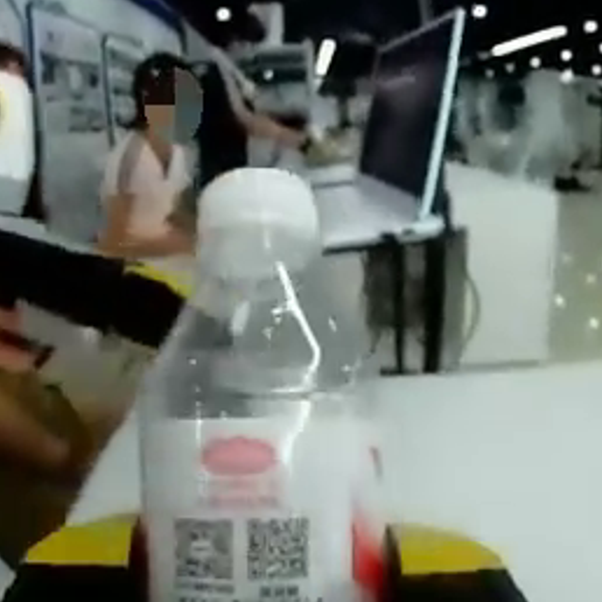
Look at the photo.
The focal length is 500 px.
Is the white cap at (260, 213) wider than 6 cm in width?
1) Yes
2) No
2

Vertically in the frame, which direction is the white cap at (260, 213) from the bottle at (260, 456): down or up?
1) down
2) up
2

